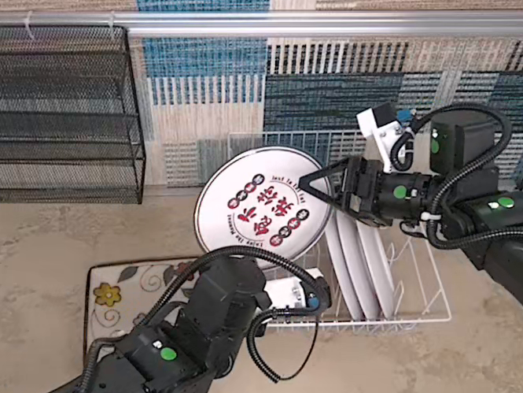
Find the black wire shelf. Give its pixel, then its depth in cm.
(32, 114), 112.1 cm
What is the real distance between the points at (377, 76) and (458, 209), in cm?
52.7
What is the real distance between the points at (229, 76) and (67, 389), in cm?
72.1
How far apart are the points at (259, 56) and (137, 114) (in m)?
0.240
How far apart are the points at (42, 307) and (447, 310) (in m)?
0.675
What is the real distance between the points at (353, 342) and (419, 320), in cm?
11.6
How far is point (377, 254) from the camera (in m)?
0.930
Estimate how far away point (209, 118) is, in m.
1.140
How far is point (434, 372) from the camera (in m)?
0.966
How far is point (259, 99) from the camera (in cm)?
111.3
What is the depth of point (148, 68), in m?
1.055
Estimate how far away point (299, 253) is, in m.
0.745
